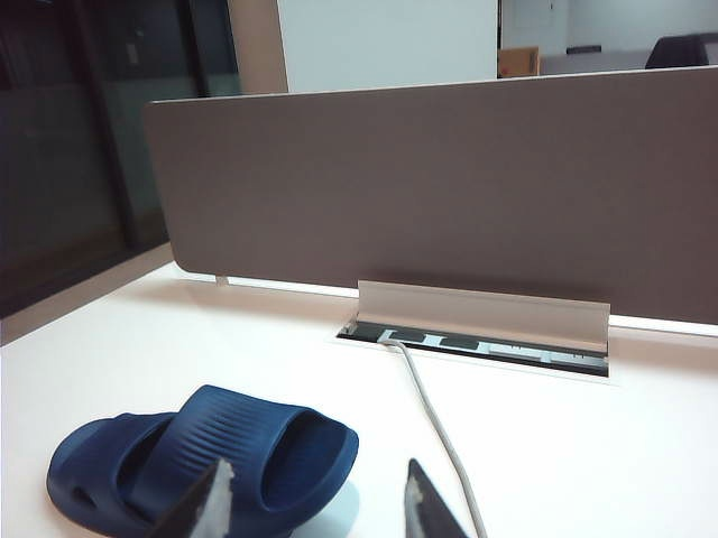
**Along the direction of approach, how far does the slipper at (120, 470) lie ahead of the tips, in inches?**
8.5 in.

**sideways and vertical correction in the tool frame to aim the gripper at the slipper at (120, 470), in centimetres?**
Left by 20.5 cm, then down by 29.5 cm.

